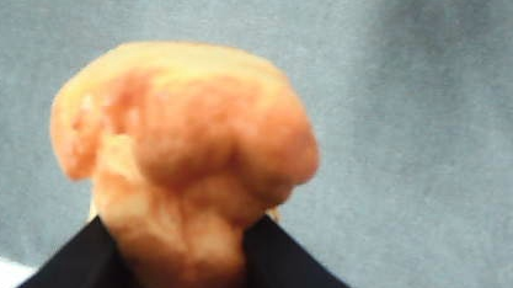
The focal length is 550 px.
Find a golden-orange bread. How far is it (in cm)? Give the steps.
Location: (188, 134)
Edge pixels: (105, 223), (297, 97)
Span in the image = sqrt((297 - 105)**2 + (223 - 97)**2) = 230 px
Real span ~ 3.9 cm
Depth = focal length * real span / span in the image = 550 * 3.9 / 230 = 9.3 cm
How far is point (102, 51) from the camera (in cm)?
35.7
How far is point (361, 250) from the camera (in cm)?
30.1
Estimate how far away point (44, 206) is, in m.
0.36
